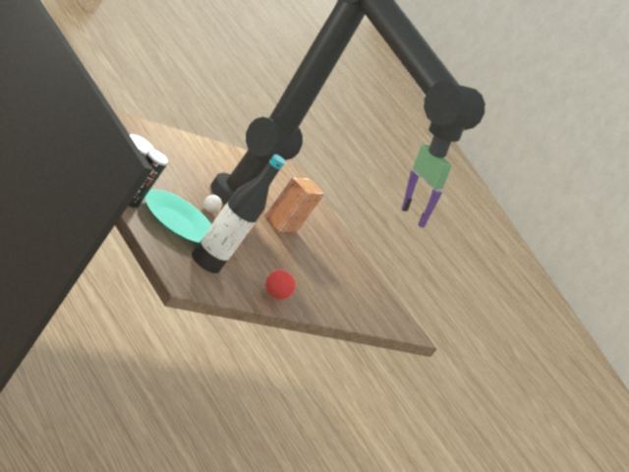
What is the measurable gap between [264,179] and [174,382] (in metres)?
1.123

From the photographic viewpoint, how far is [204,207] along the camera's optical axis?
12.138 ft

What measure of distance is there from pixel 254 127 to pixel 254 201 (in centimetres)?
42.4

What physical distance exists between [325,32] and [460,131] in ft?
1.482

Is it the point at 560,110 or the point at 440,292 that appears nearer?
the point at 440,292

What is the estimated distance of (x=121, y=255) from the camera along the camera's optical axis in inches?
186.93

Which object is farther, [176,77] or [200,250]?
[176,77]

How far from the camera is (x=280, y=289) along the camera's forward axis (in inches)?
138.11

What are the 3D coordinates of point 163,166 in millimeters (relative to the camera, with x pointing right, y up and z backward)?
(-333, 153, -3430)

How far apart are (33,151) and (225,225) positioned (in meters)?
0.457

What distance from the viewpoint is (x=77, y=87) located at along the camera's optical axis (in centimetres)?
314.4

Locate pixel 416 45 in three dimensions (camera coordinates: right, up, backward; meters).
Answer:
(0.229, 0.428, -3.494)

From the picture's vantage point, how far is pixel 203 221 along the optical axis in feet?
11.824

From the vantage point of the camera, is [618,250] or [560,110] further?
[560,110]

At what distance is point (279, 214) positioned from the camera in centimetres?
387.1

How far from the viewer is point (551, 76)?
7549mm

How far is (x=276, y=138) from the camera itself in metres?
3.719
